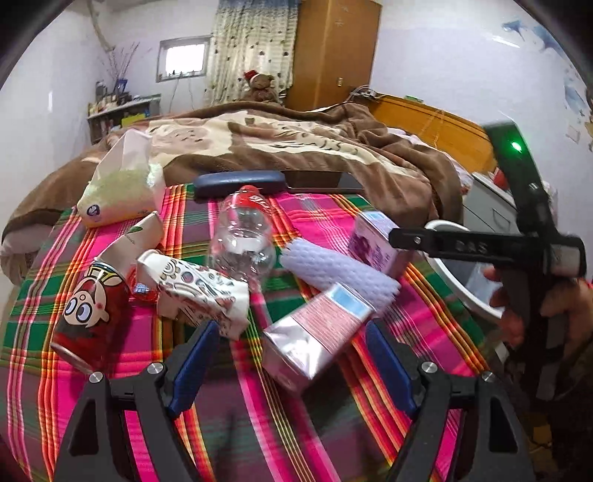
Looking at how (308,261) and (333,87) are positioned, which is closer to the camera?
(308,261)

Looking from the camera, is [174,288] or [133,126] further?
[133,126]

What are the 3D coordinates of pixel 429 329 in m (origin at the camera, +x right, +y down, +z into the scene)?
(0.136, 0.069, 0.193)

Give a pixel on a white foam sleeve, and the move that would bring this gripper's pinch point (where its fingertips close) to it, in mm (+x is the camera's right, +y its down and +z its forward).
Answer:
[337, 271], offset (39, -25, 69)

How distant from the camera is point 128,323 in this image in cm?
15.7

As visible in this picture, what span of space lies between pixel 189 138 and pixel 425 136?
1.400 metres

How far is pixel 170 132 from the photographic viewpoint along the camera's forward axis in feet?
2.873

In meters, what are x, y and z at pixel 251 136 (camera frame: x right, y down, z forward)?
(-0.183, -0.534, 0.874)

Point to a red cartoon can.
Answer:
[89, 315]

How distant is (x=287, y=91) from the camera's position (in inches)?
80.21

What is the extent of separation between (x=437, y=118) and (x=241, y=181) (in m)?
1.477

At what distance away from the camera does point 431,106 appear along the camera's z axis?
3.634 ft

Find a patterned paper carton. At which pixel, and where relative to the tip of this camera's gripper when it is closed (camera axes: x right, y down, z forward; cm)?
[196, 293], offset (-6.0, -1.4, 0.1)

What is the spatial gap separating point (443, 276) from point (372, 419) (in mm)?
210

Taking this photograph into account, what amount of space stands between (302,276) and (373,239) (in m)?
0.080

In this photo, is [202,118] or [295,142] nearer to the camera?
[295,142]

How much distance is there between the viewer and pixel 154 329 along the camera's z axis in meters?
0.160

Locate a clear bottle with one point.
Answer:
[241,237]

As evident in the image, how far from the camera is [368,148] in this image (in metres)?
0.907

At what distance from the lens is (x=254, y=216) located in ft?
0.670

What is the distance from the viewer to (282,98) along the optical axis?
209.4 centimetres
